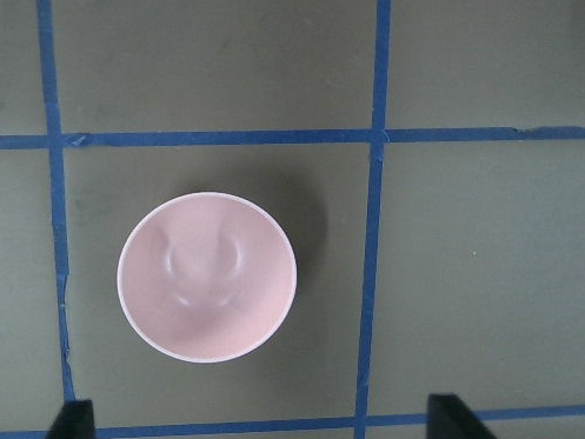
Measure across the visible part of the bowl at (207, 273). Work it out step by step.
True span ≈ 11.9 cm
Edge pixels: (118, 277), (296, 277)
Span in pixels = 296 - 118 = 178 px
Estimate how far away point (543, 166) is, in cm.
41.3
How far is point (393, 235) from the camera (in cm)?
41.9
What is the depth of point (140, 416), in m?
0.44
